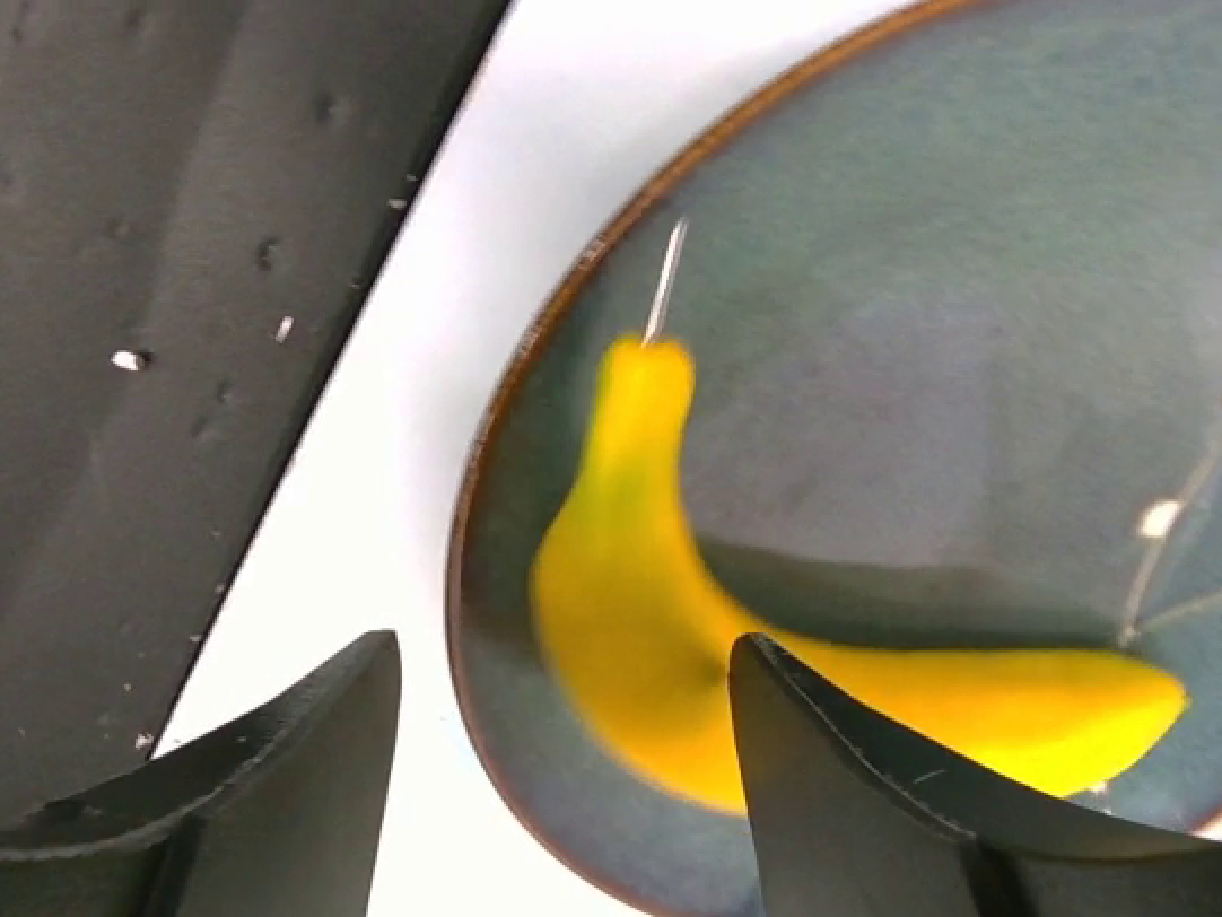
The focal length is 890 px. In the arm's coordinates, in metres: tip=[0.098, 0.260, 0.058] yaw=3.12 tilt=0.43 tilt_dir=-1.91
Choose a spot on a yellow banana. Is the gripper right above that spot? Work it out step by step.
Yellow banana: pixel (629, 610)
Going straight down, the gripper lands at: (551, 599)
Error right in the image ≈ 0.015 m
Error up in the image ≈ -0.003 m
Image right, in the arm's axes = (cos(yaw), sin(yaw)) = (cos(3.12), sin(3.12)) = (-1.000, 0.022)
Image up, in the arm's axes = (-sin(yaw), cos(yaw)) = (-0.022, -1.000)
Move = error right * image right + error up * image up = 0.015 * (-1.000, 0.022) + (-0.003) * (-0.022, -1.000) = (-0.015, 0.003) m
Goal = tip + move = (0.098, 0.260) + (-0.015, 0.003) = (0.083, 0.263) m
Length of the move = sqrt((-0.015)^2 + 0.003^2) = 0.015 m
Lined up (within 0.02 m)? 0.015 < 0.02, so yes
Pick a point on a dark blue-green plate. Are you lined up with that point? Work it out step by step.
Dark blue-green plate: pixel (922, 339)
Going straight down, the gripper lands at: (551, 599)
Error right in the image ≈ 0.072 m
Error up in the image ≈ 0.043 m
Image right, in the arm's axes = (cos(yaw), sin(yaw)) = (cos(3.12), sin(3.12)) = (-1.000, 0.022)
Image up, in the arm's axes = (-sin(yaw), cos(yaw)) = (-0.022, -1.000)
Move = error right * image right + error up * image up = 0.072 * (-1.000, 0.022) + 0.043 * (-0.022, -1.000) = (-0.073, -0.041) m
Goal = tip + move = (0.098, 0.260) + (-0.073, -0.041) = (0.025, 0.219) m
Length of the move = sqrt((-0.073)^2 + (-0.041)^2) = 0.084 m
Lined up (within 0.02 m)? 0.084 >= 0.02, so no
